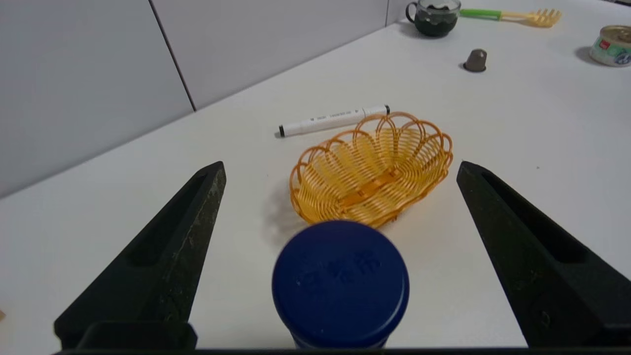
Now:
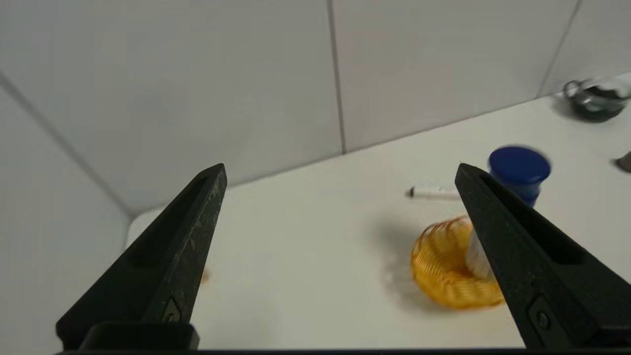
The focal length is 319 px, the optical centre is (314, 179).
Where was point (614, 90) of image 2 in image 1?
[446, 6]
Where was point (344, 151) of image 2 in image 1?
[194, 108]
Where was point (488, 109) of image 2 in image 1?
[343, 41]
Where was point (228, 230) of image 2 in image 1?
[36, 239]
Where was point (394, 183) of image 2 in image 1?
[261, 127]
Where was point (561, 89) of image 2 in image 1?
[404, 14]
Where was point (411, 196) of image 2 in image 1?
[282, 135]
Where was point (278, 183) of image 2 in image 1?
[110, 161]
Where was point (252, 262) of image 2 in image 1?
[80, 270]
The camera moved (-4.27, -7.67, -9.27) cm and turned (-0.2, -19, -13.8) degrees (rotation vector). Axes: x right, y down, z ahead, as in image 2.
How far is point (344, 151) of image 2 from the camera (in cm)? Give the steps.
Match in image 1: (194, 108)
Lens distortion: small
Without the rotation = (194, 108) rotated by (0.2, 19, 13.8) degrees = (323, 98)
Shift in y = 98 - 151 = -53 px
Pixels from centre = 98 - 179 = -81 px
Depth = (focal length * move down - pixels from centre * move ahead) / shift = (319 * (-7.67) - (-81) * (-9.27)) / (-53) = (-2446.73 - 750.87) / (-53) = -3197.6 / (-53) = 60.3 cm
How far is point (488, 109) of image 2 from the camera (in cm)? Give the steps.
Match in image 1: (343, 41)
Lens distortion: small
Without the rotation = (343, 41) rotated by (0.2, 19, 13.8) degrees = (494, 50)
Shift in y = 50 - 109 = -59 px
Pixels from centre = 50 - 179 = -129 px
Depth = (focal length * move down - pixels from centre * move ahead) / shift = (319 * (-7.67) - (-129) * (-9.27)) / (-59) = (-2446.73 - 1195.83) / (-59) = -3642.56 / (-59) = 61.7 cm
